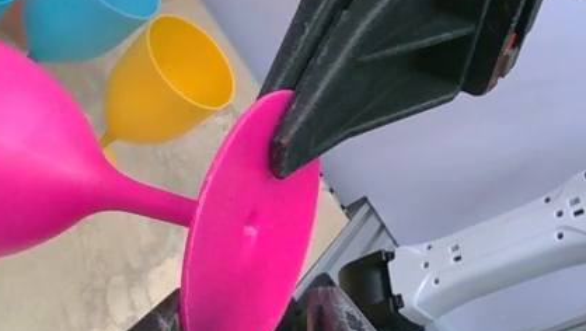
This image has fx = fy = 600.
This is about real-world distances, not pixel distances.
What's the straight distance from the spot at pixel (276, 111) over to the spot at pixel (297, 247)? 4.8 cm.
What's the straight distance from the spot at pixel (560, 55) over to the spot at pixel (87, 108)? 52.8 cm.
What's the straight distance from the spot at pixel (478, 24) over to the spot at pixel (348, 246)? 64.0 cm.
